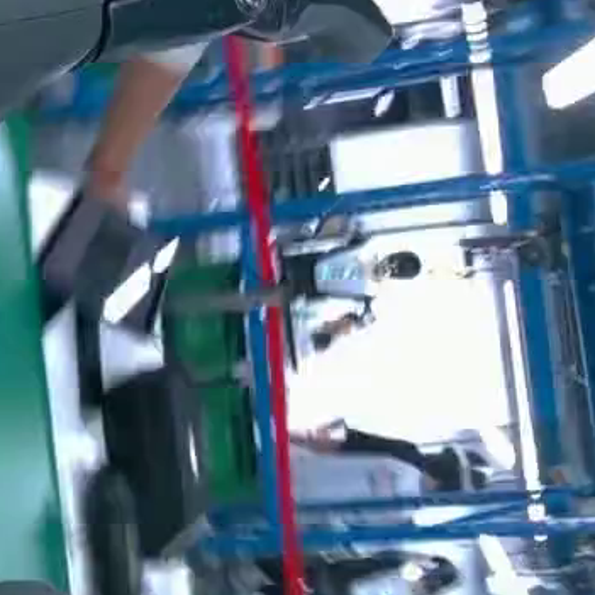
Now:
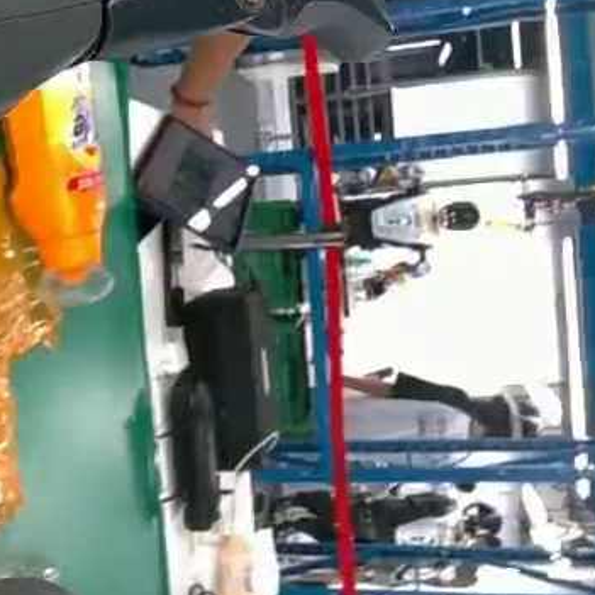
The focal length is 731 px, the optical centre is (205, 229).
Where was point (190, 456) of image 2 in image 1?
[107, 557]
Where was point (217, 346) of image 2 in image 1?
[138, 431]
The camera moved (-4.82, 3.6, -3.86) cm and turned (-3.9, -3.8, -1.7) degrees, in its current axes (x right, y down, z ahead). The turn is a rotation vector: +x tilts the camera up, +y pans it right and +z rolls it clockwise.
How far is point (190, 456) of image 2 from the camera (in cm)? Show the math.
Same point in image 1: (107, 557)
Lens distortion: small
With the camera's turn undone = (107, 557) rotated by (3.9, 3.8, 1.7) degrees = (149, 495)
Shift in x = 149 - 190 = -41 px
Pixels from centre = 149 - 205 = -56 px
Depth = (focal length × move right - pixels from centre × move ahead) / shift = (731 × (-4.82) - (-56) × (-3.86)) / (-41) = (-3523.42 - 216.16) / (-41) = -3739.58 / (-41) = 91.2 cm
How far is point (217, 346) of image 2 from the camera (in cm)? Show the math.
Same point in image 1: (138, 431)
Lens distortion: small
With the camera's turn undone = (138, 431) rotated by (3.9, 3.8, 1.7) degrees = (182, 376)
Shift in x = 182 - 217 = -35 px
Pixels from centre = 182 - 205 = -23 px
Depth = (focal length × move right - pixels from centre × move ahead) / shift = (731 × (-4.82) - (-23) × (-3.86)) / (-35) = (-3523.42 - 88.78) / (-35) = -3612.2 / (-35) = 103.2 cm
